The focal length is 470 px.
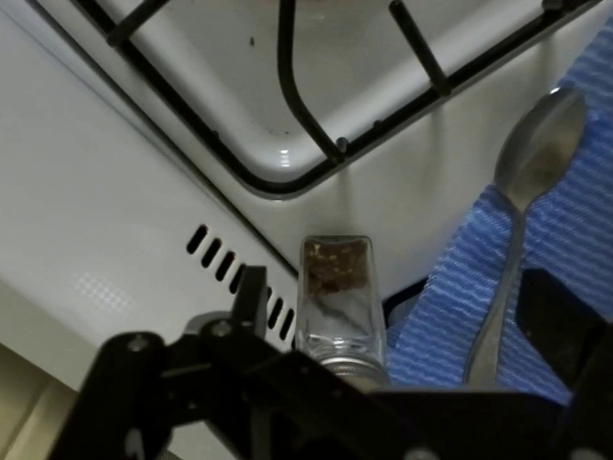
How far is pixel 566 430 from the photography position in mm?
75

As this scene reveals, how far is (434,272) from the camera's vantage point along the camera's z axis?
0.912 ft

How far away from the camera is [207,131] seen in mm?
253

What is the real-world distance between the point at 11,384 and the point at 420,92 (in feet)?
0.858

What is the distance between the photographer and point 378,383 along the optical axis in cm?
20.0

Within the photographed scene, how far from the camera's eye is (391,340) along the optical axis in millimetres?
285

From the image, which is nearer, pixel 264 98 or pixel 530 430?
pixel 530 430

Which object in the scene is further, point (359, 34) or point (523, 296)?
point (359, 34)

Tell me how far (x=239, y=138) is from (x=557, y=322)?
0.181 m

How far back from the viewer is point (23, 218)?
18.3 centimetres

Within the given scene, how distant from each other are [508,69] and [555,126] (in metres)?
0.036

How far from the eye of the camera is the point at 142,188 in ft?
0.749

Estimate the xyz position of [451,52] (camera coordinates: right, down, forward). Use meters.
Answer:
(0.071, -0.086, 0.230)

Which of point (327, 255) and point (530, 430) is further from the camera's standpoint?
point (327, 255)

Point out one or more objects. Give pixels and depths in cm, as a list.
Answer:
- spoon (541,153): 23.7 cm
- bottle (336,300): 23.6 cm

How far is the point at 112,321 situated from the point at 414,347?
0.574 ft

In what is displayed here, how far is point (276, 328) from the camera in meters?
0.265

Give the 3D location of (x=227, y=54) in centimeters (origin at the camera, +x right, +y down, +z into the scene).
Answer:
(-4.0, -8.8, 23.5)
